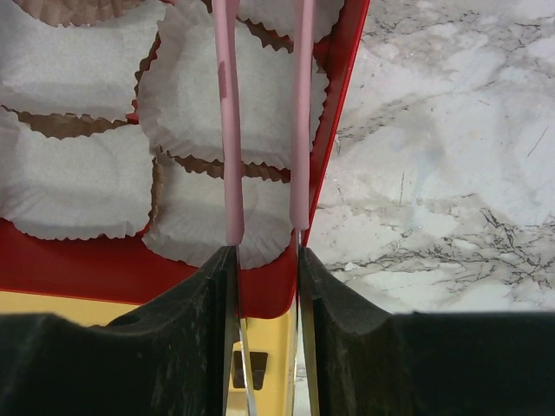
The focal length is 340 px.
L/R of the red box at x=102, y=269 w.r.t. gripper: left
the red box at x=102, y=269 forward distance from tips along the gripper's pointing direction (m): 0.01
